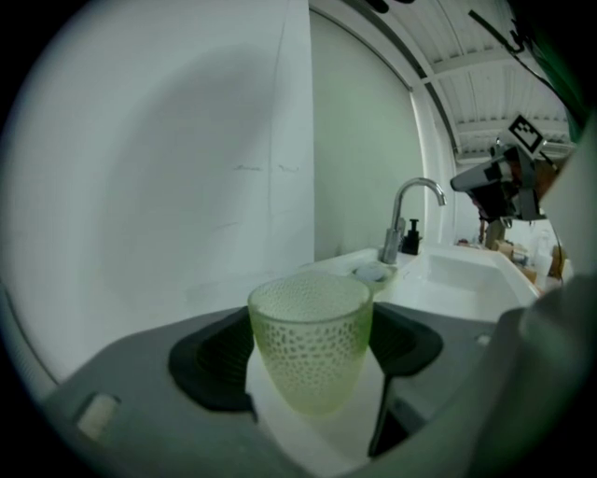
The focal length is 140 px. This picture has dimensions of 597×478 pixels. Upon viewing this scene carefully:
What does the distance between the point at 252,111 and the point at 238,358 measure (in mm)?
382

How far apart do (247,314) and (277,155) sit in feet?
0.933

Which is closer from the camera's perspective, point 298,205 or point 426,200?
point 298,205

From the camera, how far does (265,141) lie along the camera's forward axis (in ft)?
0.813

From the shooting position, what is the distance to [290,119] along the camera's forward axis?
269mm

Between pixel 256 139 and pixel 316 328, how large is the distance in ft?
1.028

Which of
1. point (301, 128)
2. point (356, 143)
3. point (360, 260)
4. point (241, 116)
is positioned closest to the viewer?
point (241, 116)

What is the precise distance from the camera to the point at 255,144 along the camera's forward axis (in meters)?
0.239

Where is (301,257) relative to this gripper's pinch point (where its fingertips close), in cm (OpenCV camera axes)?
(-0.8, -0.9, 20.4)

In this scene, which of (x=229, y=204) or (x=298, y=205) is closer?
(x=229, y=204)

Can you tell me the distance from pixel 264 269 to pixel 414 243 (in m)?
0.575

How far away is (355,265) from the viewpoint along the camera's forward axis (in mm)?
383

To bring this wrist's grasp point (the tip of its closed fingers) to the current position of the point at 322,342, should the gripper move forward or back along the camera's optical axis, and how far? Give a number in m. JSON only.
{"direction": "back", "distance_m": 0.043}

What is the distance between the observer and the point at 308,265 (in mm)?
333

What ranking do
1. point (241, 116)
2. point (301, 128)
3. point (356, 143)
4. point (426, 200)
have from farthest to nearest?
point (426, 200)
point (356, 143)
point (301, 128)
point (241, 116)

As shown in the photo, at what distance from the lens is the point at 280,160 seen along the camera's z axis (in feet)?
0.880

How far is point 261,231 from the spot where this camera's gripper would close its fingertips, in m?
0.186

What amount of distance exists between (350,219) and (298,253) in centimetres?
34.5

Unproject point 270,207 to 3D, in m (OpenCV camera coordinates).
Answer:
(-0.062, -0.058, 0.267)

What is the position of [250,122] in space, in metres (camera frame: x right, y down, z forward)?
(-0.104, -0.233, 0.229)

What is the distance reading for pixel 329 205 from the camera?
51.0 cm

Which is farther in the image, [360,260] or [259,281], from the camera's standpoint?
[360,260]

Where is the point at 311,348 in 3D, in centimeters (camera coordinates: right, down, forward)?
(0.5, 6.3, 6.7)

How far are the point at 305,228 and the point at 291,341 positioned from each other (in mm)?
259

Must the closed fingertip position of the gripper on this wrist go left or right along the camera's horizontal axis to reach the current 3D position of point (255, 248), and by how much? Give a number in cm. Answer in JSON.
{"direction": "left", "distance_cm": 9.6}

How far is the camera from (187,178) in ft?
0.603

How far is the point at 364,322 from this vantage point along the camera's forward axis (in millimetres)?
81
